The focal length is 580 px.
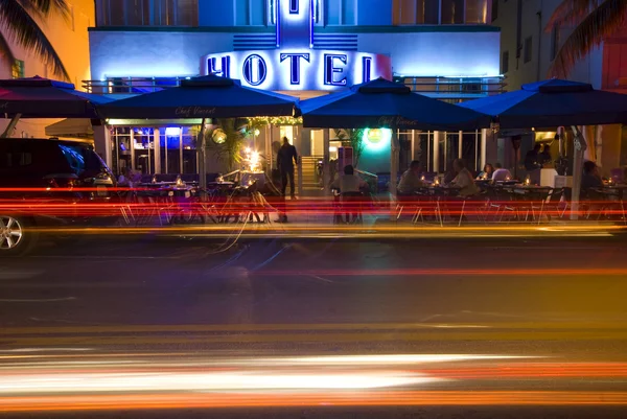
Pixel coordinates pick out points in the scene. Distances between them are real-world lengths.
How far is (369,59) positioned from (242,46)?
4.54m

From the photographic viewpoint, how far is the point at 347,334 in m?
5.63

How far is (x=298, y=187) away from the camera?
18547mm

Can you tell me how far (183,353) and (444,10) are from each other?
59.9 ft

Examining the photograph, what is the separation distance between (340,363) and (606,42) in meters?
16.9

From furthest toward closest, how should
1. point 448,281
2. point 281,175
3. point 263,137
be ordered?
point 263,137, point 281,175, point 448,281

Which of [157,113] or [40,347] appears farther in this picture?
[157,113]

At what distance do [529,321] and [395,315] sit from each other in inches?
54.2

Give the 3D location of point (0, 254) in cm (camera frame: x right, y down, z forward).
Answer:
(-507, 73, 941)

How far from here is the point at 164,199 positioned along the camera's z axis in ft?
43.8

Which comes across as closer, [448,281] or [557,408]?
[557,408]

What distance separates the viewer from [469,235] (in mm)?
11375

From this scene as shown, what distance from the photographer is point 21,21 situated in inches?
560

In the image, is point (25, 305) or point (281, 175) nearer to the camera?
point (25, 305)

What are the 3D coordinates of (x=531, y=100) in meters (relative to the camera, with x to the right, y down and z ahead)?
(4.29, -2.14, 11.44)

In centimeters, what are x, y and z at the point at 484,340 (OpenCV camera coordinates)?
(160, 122, 542)

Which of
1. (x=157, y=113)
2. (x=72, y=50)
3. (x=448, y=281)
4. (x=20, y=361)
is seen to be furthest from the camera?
(x=72, y=50)

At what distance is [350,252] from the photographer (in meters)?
9.88

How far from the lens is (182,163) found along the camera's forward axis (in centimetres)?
1998

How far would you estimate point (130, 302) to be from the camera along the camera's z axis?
6805 millimetres

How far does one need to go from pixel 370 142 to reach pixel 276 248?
9992 millimetres

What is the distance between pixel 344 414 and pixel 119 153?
17808 mm

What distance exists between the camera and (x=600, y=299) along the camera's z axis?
6.79 m
